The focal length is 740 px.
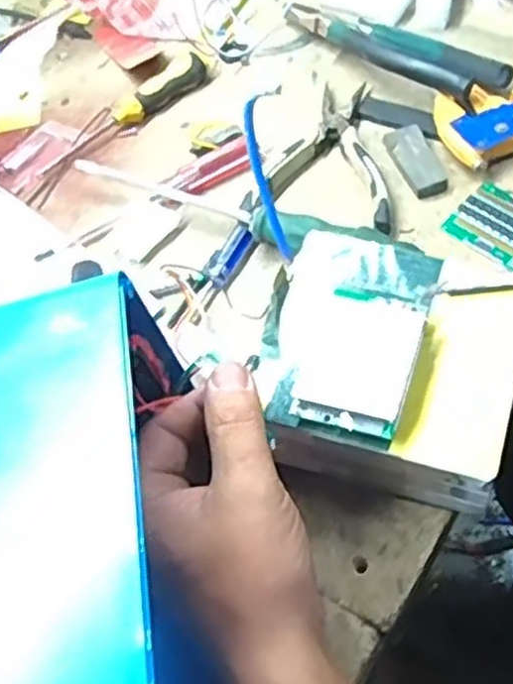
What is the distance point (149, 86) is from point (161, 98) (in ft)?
0.039

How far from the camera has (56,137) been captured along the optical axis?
0.600 m

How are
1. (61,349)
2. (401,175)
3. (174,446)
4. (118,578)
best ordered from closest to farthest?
1. (118,578)
2. (61,349)
3. (174,446)
4. (401,175)

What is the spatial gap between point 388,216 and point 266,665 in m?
0.298

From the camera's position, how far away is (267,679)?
0.953 ft

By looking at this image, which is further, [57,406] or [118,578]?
[57,406]

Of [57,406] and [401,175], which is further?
[401,175]

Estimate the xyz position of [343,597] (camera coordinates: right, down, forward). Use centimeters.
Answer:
(4.6, 13.1, 37.5)

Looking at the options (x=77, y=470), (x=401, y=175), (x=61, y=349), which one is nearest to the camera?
(x=77, y=470)

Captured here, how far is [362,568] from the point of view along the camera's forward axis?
0.383 m

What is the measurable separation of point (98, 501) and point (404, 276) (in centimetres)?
20.6

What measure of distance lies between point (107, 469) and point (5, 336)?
0.078 m

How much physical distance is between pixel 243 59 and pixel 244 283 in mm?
225

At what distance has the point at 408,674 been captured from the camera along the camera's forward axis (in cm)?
96.2

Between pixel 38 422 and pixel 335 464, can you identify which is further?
pixel 335 464

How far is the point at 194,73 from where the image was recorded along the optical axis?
59.7 cm

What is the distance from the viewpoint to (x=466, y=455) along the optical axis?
1.122ft

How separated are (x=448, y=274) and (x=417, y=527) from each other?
0.445 feet

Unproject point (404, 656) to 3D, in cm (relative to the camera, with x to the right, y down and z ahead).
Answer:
(20.1, 42.3, 97.1)

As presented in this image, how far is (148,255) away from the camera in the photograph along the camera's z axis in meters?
0.525

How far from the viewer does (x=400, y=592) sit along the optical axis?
37.1 cm

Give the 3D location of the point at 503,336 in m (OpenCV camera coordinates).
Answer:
(0.124, -0.002, 0.357)

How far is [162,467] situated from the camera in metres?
0.345
